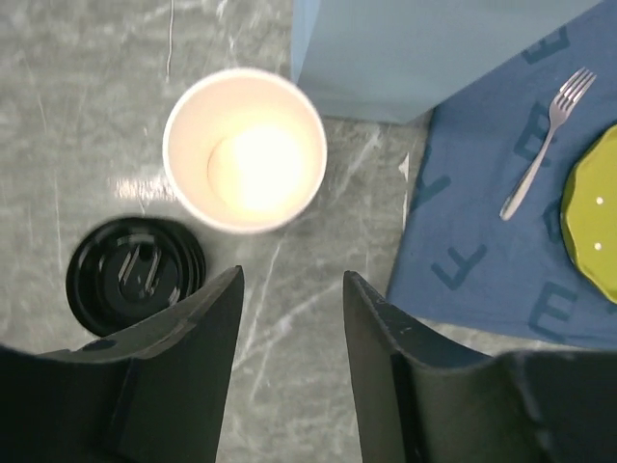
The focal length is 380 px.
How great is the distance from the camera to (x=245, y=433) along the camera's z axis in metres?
0.357

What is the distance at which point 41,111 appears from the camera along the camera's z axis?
322 mm

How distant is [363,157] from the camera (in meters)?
0.359

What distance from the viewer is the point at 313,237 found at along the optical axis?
35.6cm

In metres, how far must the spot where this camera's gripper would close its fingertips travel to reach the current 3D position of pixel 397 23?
0.133

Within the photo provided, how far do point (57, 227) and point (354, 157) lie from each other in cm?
27.3

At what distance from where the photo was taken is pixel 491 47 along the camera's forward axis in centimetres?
19.6

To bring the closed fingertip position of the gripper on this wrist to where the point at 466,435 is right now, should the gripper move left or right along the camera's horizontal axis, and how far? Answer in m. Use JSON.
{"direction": "right", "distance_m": 0.025}

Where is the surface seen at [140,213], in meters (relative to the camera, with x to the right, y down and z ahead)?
(-0.149, -0.018, 0.336)

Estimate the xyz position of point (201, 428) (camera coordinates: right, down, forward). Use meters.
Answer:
(-0.027, 0.050, 0.097)

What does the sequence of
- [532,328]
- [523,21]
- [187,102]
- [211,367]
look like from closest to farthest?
[211,367], [523,21], [187,102], [532,328]

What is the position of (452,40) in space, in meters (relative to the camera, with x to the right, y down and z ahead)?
(0.075, -0.099, 0.193)

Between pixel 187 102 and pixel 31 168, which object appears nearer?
pixel 187 102

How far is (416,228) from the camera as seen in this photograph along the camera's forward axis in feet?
1.161

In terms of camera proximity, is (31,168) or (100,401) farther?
(31,168)

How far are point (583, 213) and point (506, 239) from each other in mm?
85

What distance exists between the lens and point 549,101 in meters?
0.373

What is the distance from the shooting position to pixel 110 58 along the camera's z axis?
32.7cm

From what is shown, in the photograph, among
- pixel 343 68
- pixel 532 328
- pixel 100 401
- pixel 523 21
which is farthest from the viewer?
pixel 532 328

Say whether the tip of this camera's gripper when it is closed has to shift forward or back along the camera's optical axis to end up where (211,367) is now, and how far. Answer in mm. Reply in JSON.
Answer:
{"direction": "back", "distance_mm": 45}

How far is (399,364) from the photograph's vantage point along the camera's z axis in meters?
0.064

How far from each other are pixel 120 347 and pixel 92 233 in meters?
0.231

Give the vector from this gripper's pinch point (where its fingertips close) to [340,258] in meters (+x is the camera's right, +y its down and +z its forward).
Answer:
(0.038, 0.006, 0.211)

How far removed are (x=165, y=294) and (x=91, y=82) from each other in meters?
0.199

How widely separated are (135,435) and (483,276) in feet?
1.212

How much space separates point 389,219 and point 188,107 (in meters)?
0.222

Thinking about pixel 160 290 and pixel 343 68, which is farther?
pixel 160 290
